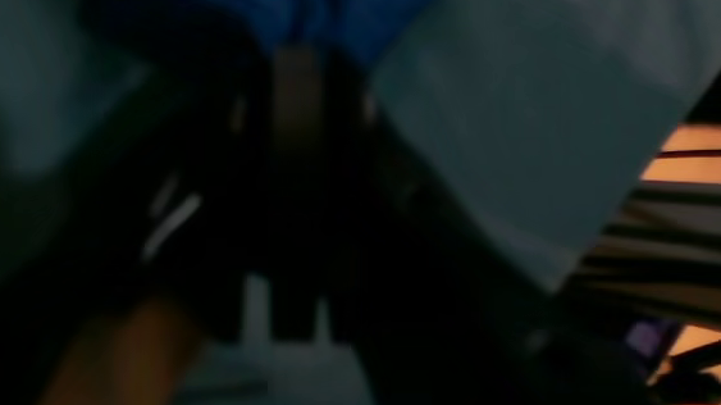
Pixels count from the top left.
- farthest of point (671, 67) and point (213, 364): Point (671, 67).
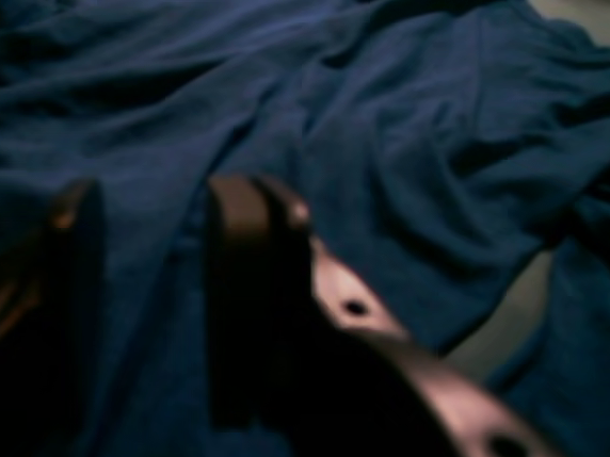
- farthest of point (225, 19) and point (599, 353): Point (225, 19).
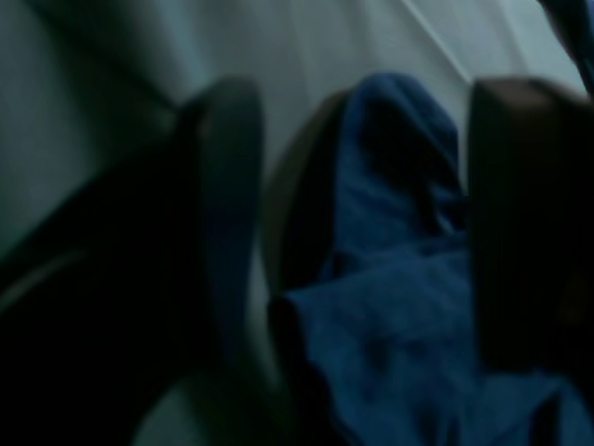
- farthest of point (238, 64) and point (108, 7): Point (238, 64).
